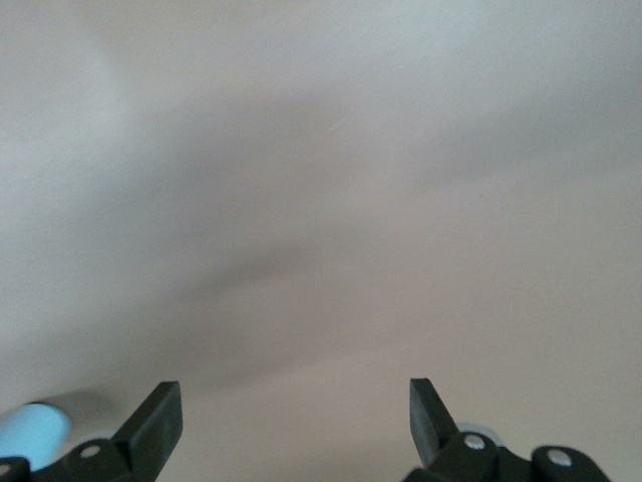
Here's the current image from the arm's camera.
- Distance of point (87, 52) from the lens?
- approximately 296 millimeters
- Give me the range from the camera to point (351, 148).
- approximately 325 millimeters
- Which sits in front relative to the camera, point (509, 341) or point (90, 34)?
- point (90, 34)
- From this vantage point, how far off is point (65, 95)?
- approximately 309 millimeters
- Find out if point (303, 278) is farther than 200 millimeters from the camera
Write 1 for yes and 0 for no.
- 1
- How far from the camera would you say point (231, 191) is?
- approximately 340 millimeters
